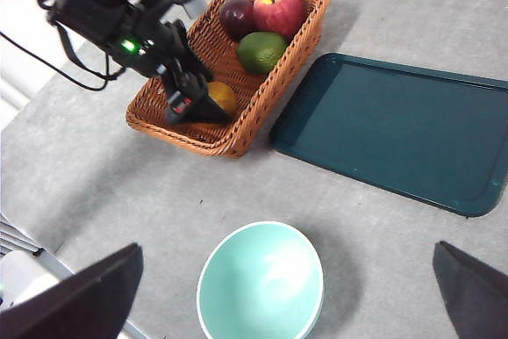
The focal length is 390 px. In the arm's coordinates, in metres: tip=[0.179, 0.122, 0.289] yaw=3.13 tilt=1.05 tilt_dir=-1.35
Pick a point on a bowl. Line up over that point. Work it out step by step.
Bowl: at (260, 287)
Spot straight below the gripper: below the image
Offset right in the image ≈ -0.131 m
Offset up in the image ≈ 0.086 m
Image right, in the arm's axes = (cos(yaw), sin(yaw)) = (cos(3.13), sin(3.13)) = (-1.000, 0.012)
Image up, in the arm's axes = (-sin(yaw), cos(yaw)) = (-0.012, -1.000)
Move = offset right × image right + offset up × image up = -0.131 × (-1.000, 0.012) + 0.086 × (-0.012, -1.000) = (0.130, -0.088) m
Target = tip + move = (0.179, 0.122) + (0.130, -0.088) = (0.309, 0.034) m
Distance to move = √(0.130² + (-0.088)²) = 0.157 m
Lined up before the move (within 0.02 m)? 0.157 ≥ 0.02, so no
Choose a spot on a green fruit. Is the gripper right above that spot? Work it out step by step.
Green fruit: at (260, 50)
Spot straight below the gripper: below the image
Offset right in the image ≈ -0.111 m
Offset up in the image ≈ 0.369 m
Image right, in the arm's axes = (cos(yaw), sin(yaw)) = (cos(3.13), sin(3.13)) = (-1.000, 0.012)
Image up, in the arm's axes = (-sin(yaw), cos(yaw)) = (-0.012, -1.000)
Move = offset right × image right + offset up × image up = -0.111 × (-1.000, 0.012) + 0.369 × (-0.012, -1.000) = (0.107, -0.370) m
Target = tip + move = (0.179, 0.122) + (0.107, -0.370) = (0.286, -0.248) m
Distance to move = √(0.107² + (-0.370)²) = 0.385 m
Lined up (within 0.02 m)? 0.385 ≥ 0.02, so no
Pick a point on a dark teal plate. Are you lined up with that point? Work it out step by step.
Dark teal plate: at (432, 136)
Spot straight below the gripper: below the image
Offset right in the image ≈ 0.067 m
Offset up in the image ≈ 0.227 m
Image right, in the arm's axes = (cos(yaw), sin(yaw)) = (cos(3.13), sin(3.13)) = (-1.000, 0.012)
Image up, in the arm's axes = (-sin(yaw), cos(yaw)) = (-0.012, -1.000)
Move = offset right × image right + offset up × image up = 0.067 × (-1.000, 0.012) + 0.227 × (-0.012, -1.000) = (-0.070, -0.226) m
Target = tip + move = (0.179, 0.122) + (-0.070, -0.226) = (0.109, -0.104) m
Distance to move = √((-0.070)² + (-0.226)²) = 0.237 m
Lined up (within 0.02 m)? 0.237 ≥ 0.02, so no
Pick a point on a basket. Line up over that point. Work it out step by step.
Basket: at (258, 92)
Spot straight below the gripper: below the image
Offset right in the image ≈ -0.111 m
Offset up in the image ≈ 0.293 m
Image right, in the arm's axes = (cos(yaw), sin(yaw)) = (cos(3.13), sin(3.13)) = (-1.000, 0.012)
Image up, in the arm's axes = (-sin(yaw), cos(yaw)) = (-0.012, -1.000)
Move = offset right × image right + offset up × image up = -0.111 × (-1.000, 0.012) + 0.293 × (-0.012, -1.000) = (0.107, -0.294) m
Target = tip + move = (0.179, 0.122) + (0.107, -0.294) = (0.286, -0.172) m
Distance to move = √(0.107² + (-0.294)²) = 0.313 m
Lined up before the move (within 0.02 m)? 0.313 ≥ 0.02, so no
